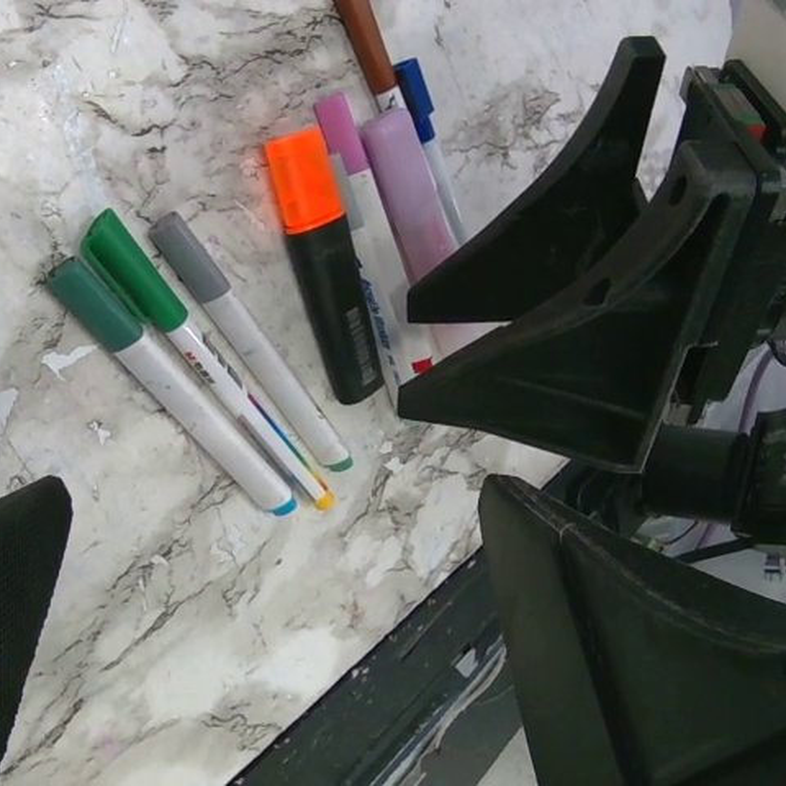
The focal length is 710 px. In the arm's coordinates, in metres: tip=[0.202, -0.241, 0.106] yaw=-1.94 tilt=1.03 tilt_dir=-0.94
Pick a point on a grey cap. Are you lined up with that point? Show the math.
Grey cap: pixel (172, 238)
Where the gripper would land, going straight down: (71, 445)
Error right in the picture ≈ 0.032 m
Error up in the picture ≈ 0.065 m
Picture right, in the arm's axes = (cos(yaw), sin(yaw)) = (cos(-1.94), sin(-1.94)) = (-0.361, -0.933)
Picture up, in the arm's axes = (-sin(yaw), cos(yaw)) = (0.933, -0.361)
Move = error right × picture right + error up × picture up = 0.032 × (-0.361, -0.933) + 0.065 × (0.933, -0.361) = (0.049, -0.053) m
Goal = tip + move = (0.202, -0.241) + (0.049, -0.053) = (0.251, -0.294) m
Distance to move = √(0.049² + (-0.053)²) = 0.072 m
Lined up (within 0.02 m)? 0.072 ≥ 0.02, so no
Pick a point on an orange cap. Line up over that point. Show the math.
Orange cap: pixel (298, 164)
Where the gripper would land, going straight down: (71, 445)
Error right in the picture ≈ 0.080 m
Error up in the picture ≈ 0.096 m
Picture right, in the arm's axes = (cos(yaw), sin(yaw)) = (cos(-1.94), sin(-1.94)) = (-0.361, -0.933)
Picture up, in the arm's axes = (-sin(yaw), cos(yaw)) = (0.933, -0.361)
Move = error right × picture right + error up × picture up = 0.080 × (-0.361, -0.933) + 0.096 × (0.933, -0.361) = (0.061, -0.109) m
Goal = tip + move = (0.202, -0.241) + (0.061, -0.109) = (0.263, -0.350) m
Distance to move = √(0.061² + (-0.109)²) = 0.125 m
Already lined up (within 0.02 m)? 0.125 ≥ 0.02, so no
